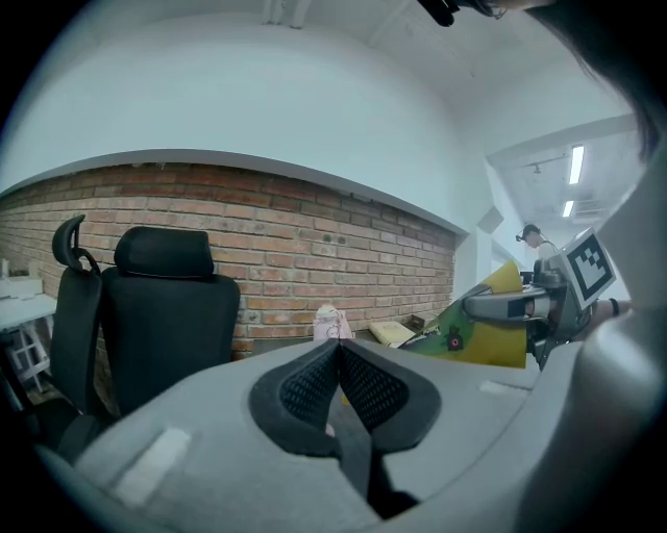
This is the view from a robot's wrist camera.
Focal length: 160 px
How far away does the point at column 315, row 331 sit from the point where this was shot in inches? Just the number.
22.2

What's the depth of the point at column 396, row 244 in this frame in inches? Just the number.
33.9

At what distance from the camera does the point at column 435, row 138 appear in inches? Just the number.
34.1

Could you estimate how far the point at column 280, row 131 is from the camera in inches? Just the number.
18.2

